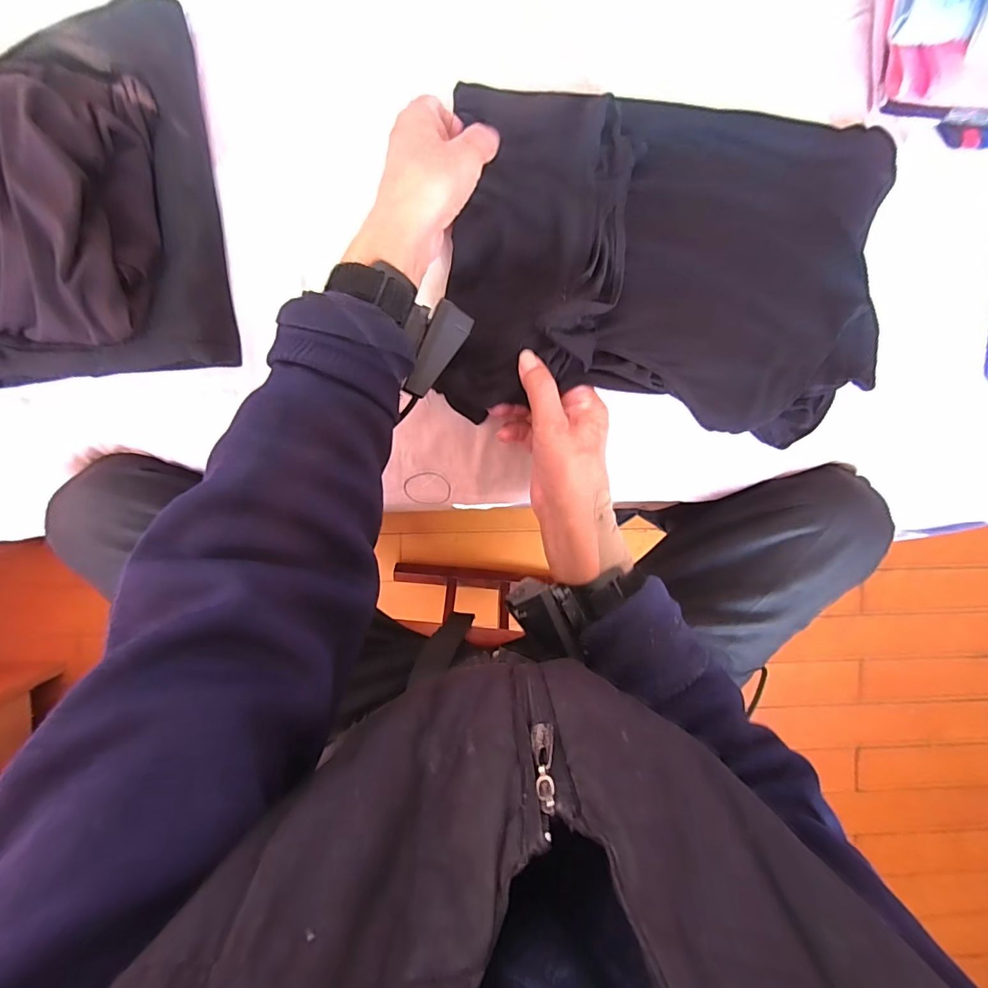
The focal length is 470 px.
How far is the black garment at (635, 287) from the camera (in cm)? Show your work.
Edge pixels: (447, 281), (877, 319)
Real size ≈ 34.3 cm
Apparent size = √((877 - 447)² + (319 - 281)²) = 432 px
Distance from the camera = focal length · real size / apparent size = 470 · 34.3 / 432 = 37.3 cm
